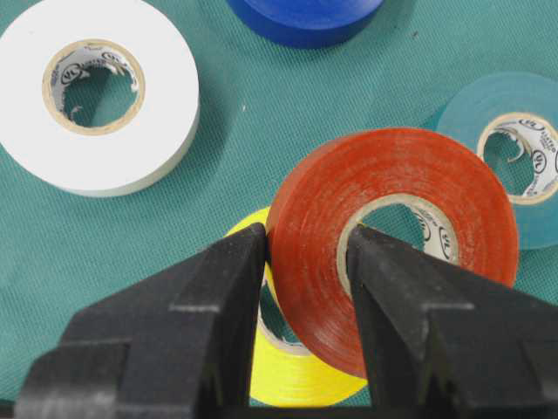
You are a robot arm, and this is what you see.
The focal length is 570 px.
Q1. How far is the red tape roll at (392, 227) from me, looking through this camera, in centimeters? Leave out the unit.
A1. 23

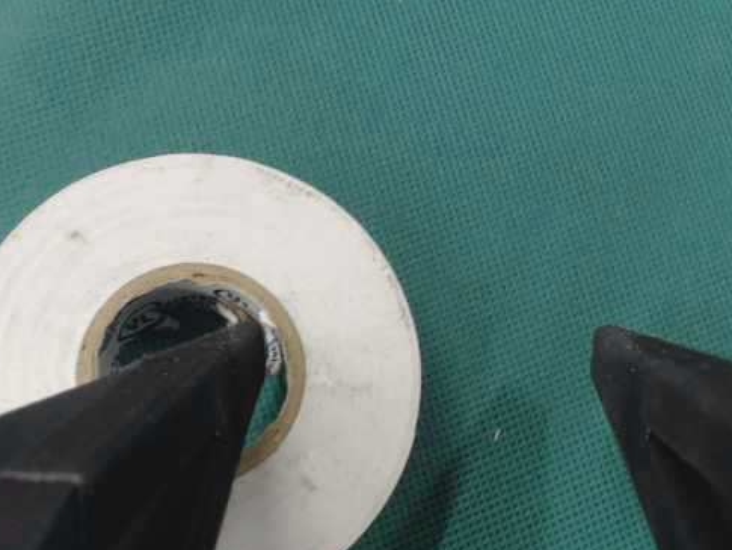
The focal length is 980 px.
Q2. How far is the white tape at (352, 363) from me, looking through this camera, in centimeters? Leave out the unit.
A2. 16

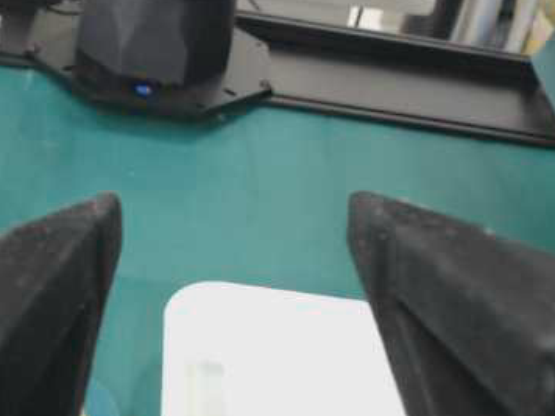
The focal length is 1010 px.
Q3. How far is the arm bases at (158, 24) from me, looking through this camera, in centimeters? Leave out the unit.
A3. 78

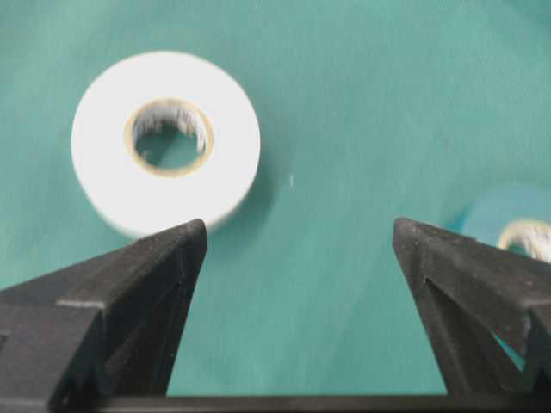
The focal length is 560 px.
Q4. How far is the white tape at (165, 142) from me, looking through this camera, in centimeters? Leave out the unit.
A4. 25

